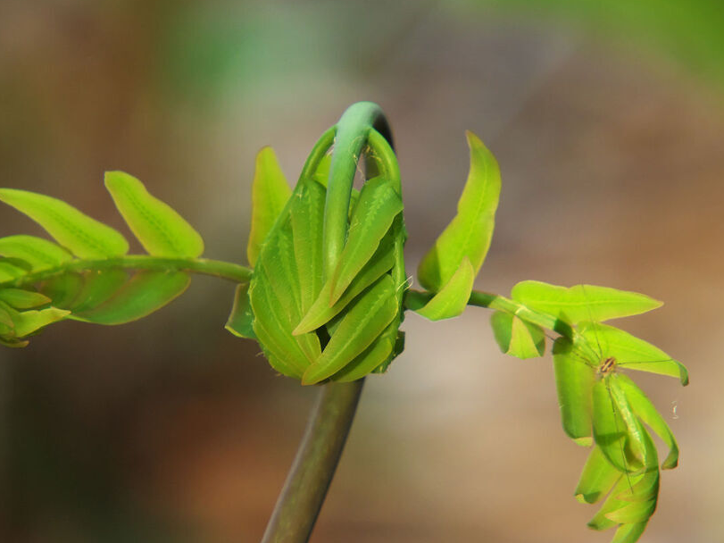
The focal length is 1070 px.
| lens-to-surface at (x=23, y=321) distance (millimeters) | 164 |
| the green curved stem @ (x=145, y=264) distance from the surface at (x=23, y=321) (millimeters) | 24 |
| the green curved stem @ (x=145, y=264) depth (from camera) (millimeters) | 179 |
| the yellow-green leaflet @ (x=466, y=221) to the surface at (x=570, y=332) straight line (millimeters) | 23 |
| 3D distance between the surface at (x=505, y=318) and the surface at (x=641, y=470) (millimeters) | 31 |
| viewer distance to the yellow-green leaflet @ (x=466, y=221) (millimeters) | 164 |
